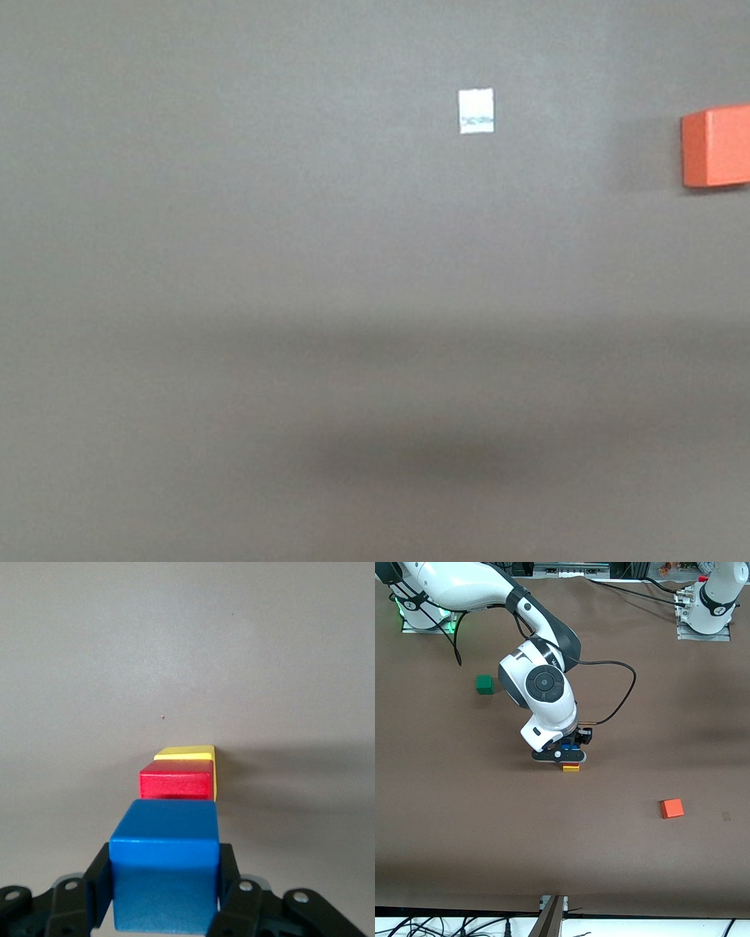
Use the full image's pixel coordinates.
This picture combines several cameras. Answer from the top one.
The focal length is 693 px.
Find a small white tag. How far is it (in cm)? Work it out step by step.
Pixel: (476, 109)
Endpoints: (474, 88), (477, 133)
Apparent size = √((477 - 474)² + (133 - 88)²) = 45 px
True size ≈ 3.0 cm
Distance = focal length × true size / apparent size = 693 × 3.0 / 45 = 46.2 cm
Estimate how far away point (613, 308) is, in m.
0.522
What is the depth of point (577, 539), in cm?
57.1
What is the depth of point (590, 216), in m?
0.504
